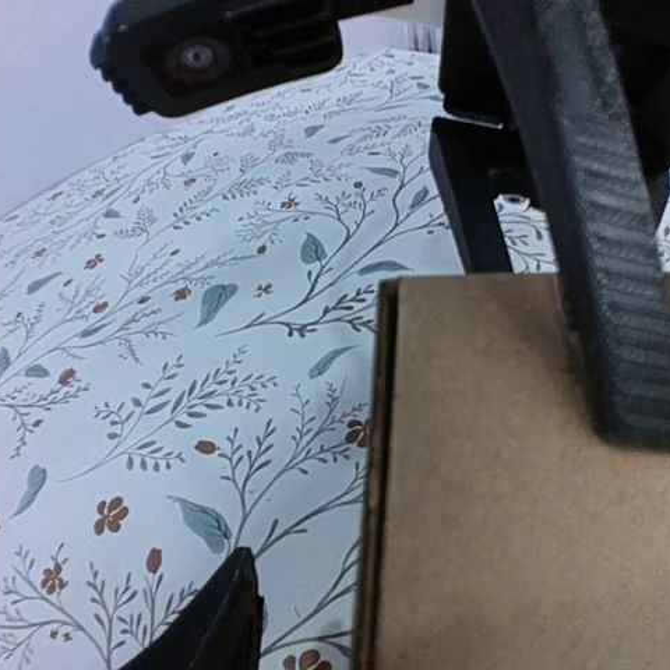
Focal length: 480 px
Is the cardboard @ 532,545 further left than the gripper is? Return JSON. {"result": false}
